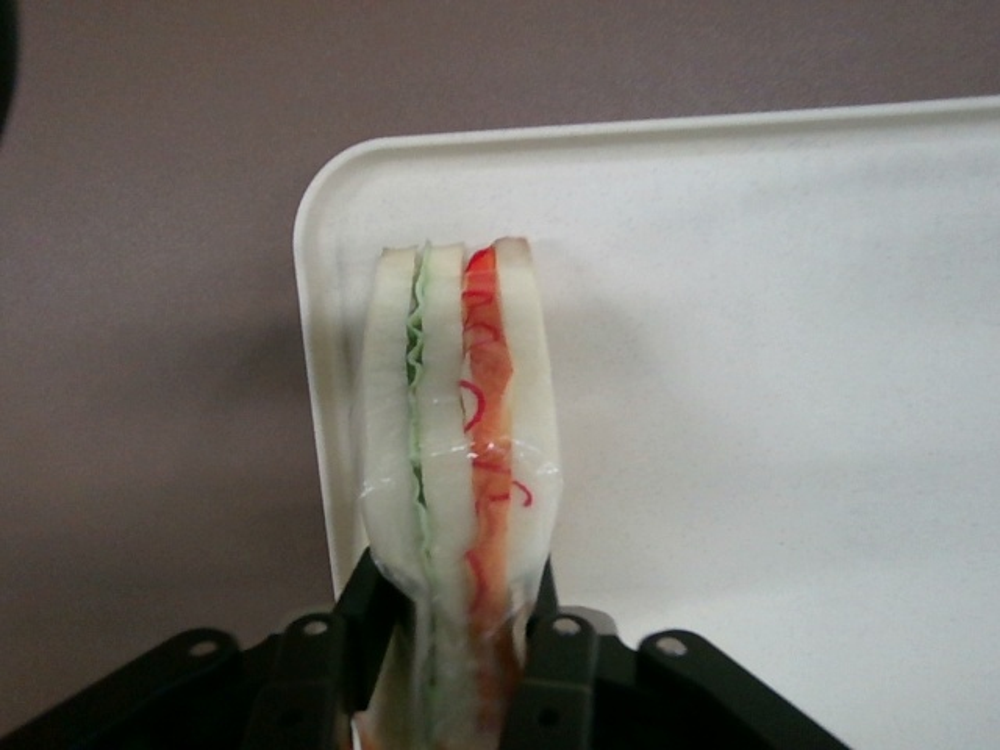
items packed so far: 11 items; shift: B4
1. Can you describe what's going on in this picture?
A black two-jawed gripper is holding a wrapped sandwich over the corner of a white tray. The sandwich has white bread with layers of green and reddish-orange filling. The tray sits on a plain brownish-grey surface.
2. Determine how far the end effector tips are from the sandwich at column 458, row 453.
45 mm
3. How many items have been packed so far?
11 items
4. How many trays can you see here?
Just one.
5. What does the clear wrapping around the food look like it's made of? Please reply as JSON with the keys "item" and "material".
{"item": "clear wrapping", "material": "thin plastic film"}
